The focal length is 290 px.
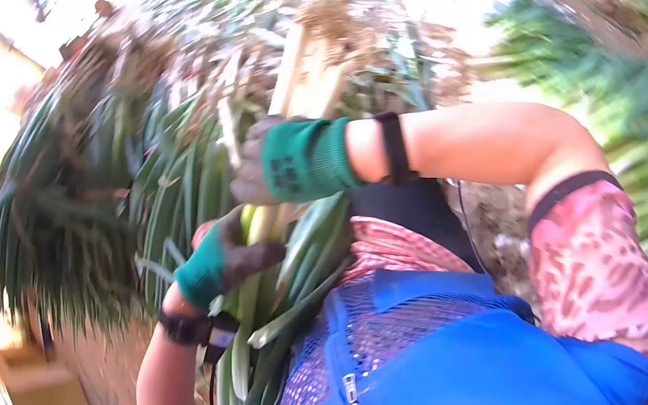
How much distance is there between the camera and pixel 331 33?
0.948 feet

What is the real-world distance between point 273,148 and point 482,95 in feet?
2.804

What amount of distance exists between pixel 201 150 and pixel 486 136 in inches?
25.59

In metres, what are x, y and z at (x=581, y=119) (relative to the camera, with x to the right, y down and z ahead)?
(0.713, -0.242, 0.544)

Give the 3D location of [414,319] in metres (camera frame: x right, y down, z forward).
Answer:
(0.078, 0.104, 0.231)

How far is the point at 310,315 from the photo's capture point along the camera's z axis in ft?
1.205

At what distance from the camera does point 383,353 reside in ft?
0.707

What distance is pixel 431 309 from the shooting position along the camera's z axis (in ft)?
0.768

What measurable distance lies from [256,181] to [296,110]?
9.1 cm

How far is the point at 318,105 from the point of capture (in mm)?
300

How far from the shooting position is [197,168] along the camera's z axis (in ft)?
2.190

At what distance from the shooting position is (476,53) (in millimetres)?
838

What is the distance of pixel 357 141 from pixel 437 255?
0.288 meters

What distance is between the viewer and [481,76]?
2.733 feet

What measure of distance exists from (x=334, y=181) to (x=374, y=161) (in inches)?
1.79

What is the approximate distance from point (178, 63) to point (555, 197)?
1097 mm

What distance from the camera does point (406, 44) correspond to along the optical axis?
0.941m

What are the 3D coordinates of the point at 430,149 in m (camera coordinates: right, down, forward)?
(0.091, -0.047, 0.235)
